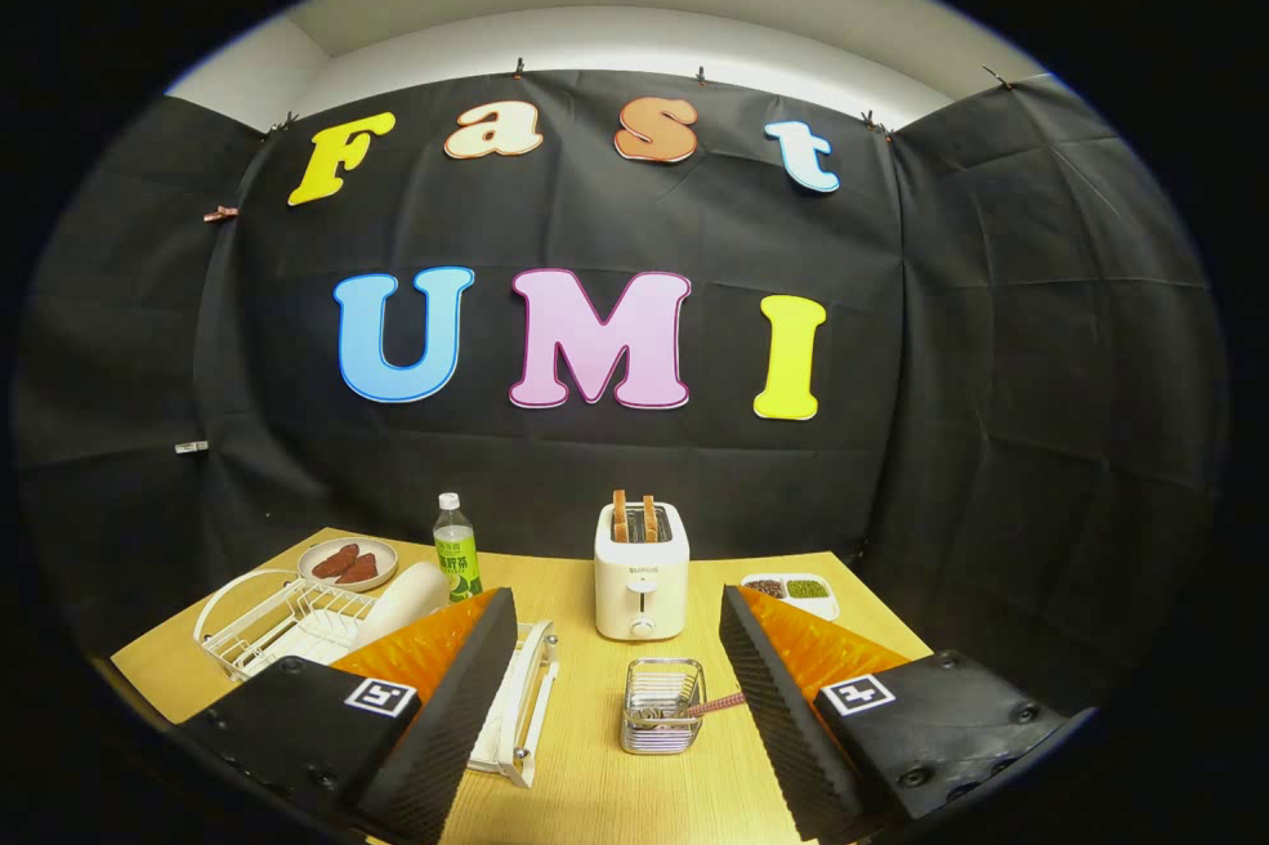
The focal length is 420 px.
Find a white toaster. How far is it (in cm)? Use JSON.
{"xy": [642, 568], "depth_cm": 47.7}
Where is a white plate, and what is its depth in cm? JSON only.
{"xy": [372, 546], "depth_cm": 69.3}
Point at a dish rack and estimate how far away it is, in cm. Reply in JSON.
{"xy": [303, 620], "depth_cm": 41.8}
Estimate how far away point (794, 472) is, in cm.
87.0
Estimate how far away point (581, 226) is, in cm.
76.1
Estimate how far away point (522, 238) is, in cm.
75.3
